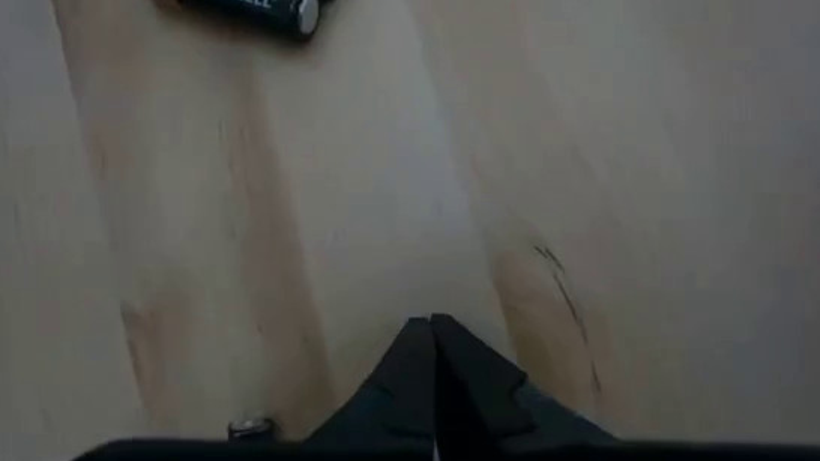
If the gripper moves 10 mm in the direction it points, is it still short of the black battery at 253,0, or not?
A. No B. Yes
B.
From the wrist camera, does the black battery at 253,0 show up left or right of the gripper?
A. left B. right
A.
